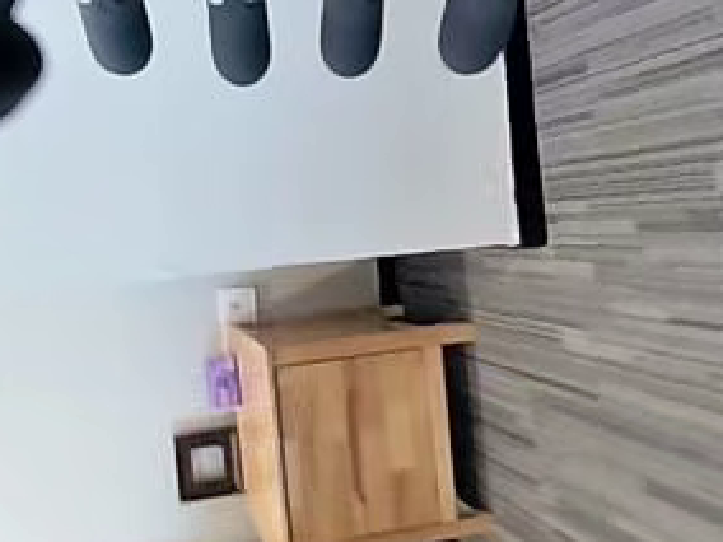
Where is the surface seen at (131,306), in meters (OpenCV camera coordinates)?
(-0.429, 0.068, 1.464)

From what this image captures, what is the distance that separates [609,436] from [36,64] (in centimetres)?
117.5

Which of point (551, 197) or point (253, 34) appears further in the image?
point (551, 197)

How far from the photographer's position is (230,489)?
156.9 cm

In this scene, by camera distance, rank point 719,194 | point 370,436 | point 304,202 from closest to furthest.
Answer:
point 719,194 < point 304,202 < point 370,436

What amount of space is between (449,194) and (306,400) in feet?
1.327

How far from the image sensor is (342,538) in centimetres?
137.4

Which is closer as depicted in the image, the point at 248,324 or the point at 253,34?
the point at 253,34

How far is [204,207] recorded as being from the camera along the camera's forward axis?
43.88 inches

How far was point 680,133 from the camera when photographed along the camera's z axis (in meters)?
0.993

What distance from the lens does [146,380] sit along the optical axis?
1489 mm

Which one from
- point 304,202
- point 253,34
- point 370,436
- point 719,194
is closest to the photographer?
point 253,34

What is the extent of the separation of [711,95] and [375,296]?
0.825 meters

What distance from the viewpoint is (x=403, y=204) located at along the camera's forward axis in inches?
47.89

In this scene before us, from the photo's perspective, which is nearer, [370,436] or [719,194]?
[719,194]

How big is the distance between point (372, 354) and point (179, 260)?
404 millimetres

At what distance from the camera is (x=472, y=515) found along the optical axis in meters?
1.468

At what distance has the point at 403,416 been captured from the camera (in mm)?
1401

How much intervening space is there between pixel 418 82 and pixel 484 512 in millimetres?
754

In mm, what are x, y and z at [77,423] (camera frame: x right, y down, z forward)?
(-524, 284, 1453)

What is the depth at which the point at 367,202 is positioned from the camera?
119.7cm

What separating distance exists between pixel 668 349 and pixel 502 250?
0.332m

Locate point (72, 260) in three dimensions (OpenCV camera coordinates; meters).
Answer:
(-0.396, -0.012, 1.062)
